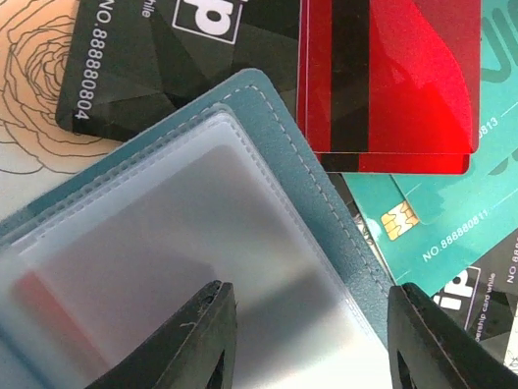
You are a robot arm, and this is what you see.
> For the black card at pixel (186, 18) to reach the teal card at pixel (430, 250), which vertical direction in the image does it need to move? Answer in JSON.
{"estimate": "down"}
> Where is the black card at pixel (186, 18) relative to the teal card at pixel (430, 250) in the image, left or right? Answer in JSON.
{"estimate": "left"}
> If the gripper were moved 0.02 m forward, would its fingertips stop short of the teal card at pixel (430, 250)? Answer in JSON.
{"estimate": true}
